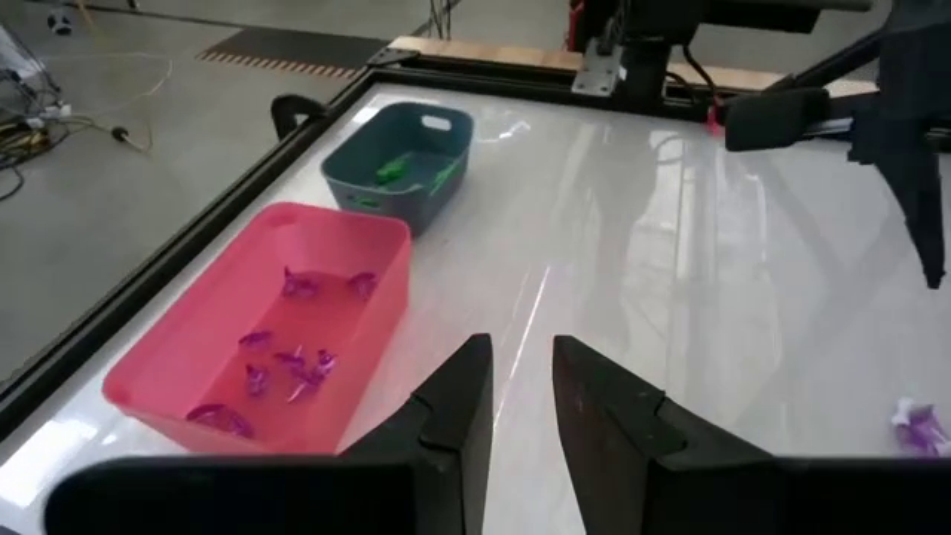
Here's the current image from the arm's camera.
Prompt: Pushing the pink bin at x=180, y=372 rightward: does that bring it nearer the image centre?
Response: Yes.

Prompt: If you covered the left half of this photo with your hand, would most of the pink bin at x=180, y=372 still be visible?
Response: No.

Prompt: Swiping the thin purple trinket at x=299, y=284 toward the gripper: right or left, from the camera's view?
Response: Right.

